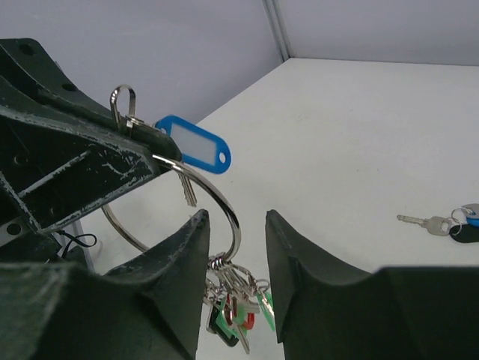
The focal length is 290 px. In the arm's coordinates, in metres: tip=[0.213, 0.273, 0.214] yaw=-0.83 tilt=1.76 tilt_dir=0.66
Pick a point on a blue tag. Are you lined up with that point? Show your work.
Blue tag: pixel (197, 139)
Spot straight below the gripper: (323, 359)
Gap right in the picture ≈ -0.007 m
Gap up in the picture ≈ 0.024 m
Picture right, in the arm's axes = (cos(yaw), sin(yaw)) = (cos(-0.83), sin(-0.83)) = (0.675, -0.738)
Picture up, in the arm's axes = (-sin(yaw), cos(yaw)) = (0.738, 0.675)
Move = gap right · picture right + gap up · picture up = -0.007 · (0.675, -0.738) + 0.024 · (0.738, 0.675) = (0.013, 0.021) m
Goal = tip + move = (0.213, 0.273) + (0.013, 0.021) = (0.226, 0.294) m
Distance to move = √(0.013² + 0.021²) = 0.025 m
Lined up (within 0.02 m)? 0.025 ≥ 0.02, so no
